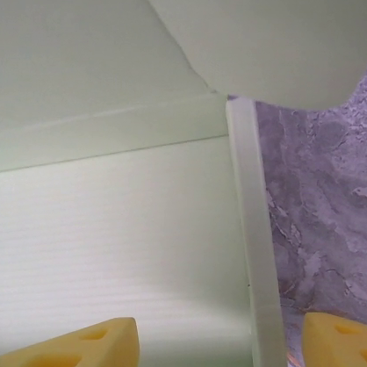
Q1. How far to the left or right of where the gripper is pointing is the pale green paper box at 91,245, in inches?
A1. 2.2 inches to the left

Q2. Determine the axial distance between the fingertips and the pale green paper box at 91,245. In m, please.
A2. 0.061 meters

